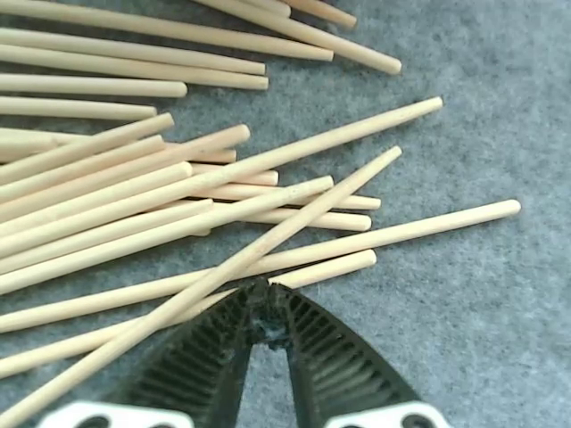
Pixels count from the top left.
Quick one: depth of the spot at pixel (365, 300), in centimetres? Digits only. 14.1
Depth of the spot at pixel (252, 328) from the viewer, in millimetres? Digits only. 106
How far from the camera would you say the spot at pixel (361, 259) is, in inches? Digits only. 5.5
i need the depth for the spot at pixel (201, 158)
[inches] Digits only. 5.3
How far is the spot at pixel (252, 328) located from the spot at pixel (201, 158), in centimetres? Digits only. 6.0
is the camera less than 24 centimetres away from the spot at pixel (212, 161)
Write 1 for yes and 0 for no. 1
